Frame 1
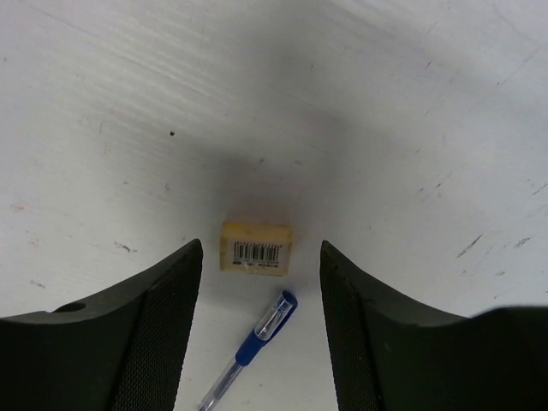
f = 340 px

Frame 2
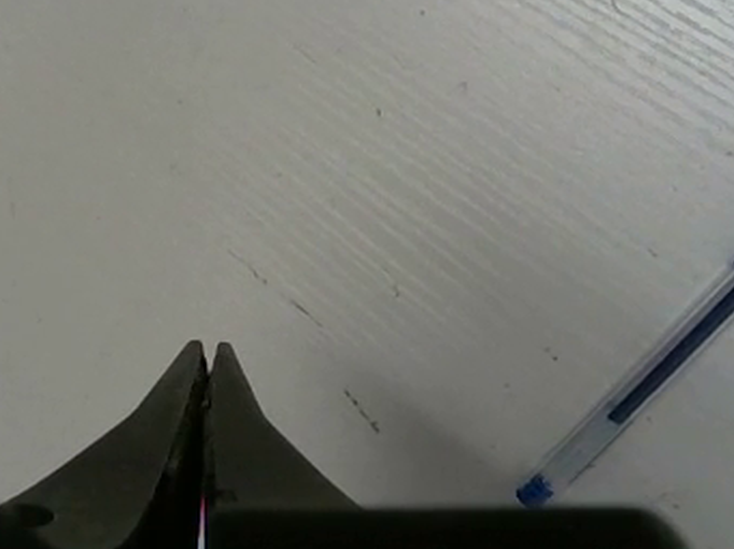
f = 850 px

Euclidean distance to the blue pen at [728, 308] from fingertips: 14.1 centimetres.
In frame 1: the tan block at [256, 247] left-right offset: 0.2 centimetres to the left.
